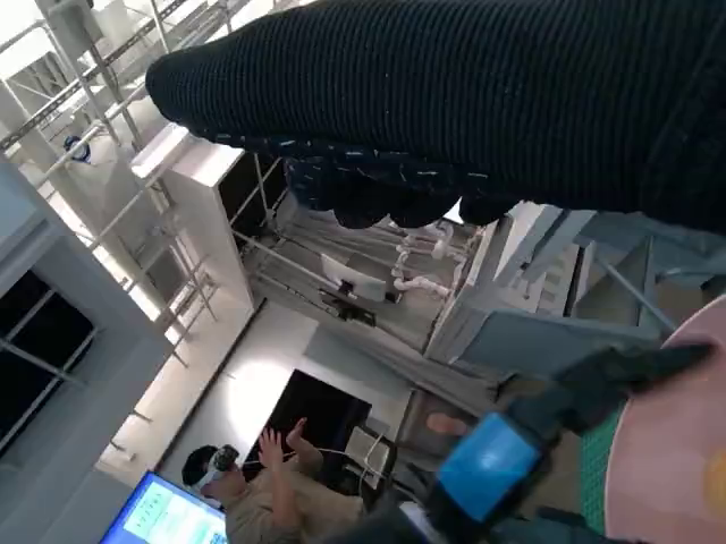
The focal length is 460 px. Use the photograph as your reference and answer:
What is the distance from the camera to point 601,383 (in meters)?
0.214

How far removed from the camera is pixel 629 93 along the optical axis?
7.8 cm

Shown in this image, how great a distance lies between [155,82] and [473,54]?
0.073m

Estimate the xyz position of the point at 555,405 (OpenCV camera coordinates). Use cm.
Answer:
(8.8, 6.2, 20.8)

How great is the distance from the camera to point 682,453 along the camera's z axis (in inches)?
11.98

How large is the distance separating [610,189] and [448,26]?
4.5cm

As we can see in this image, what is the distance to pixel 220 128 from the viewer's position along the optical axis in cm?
10.7

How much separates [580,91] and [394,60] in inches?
1.42

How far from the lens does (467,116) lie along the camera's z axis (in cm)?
9.1

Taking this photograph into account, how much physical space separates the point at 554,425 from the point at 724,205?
0.148 meters

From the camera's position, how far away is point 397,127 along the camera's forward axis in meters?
0.096

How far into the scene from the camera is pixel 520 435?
0.201 metres

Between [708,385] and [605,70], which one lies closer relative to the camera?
[605,70]

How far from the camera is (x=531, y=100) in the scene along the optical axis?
8.5 centimetres

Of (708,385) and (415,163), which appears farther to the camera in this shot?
(708,385)

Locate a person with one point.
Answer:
(244, 475)

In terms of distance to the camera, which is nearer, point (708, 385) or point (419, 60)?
point (419, 60)

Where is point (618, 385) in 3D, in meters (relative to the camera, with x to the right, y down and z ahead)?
(0.121, 0.055, 0.214)
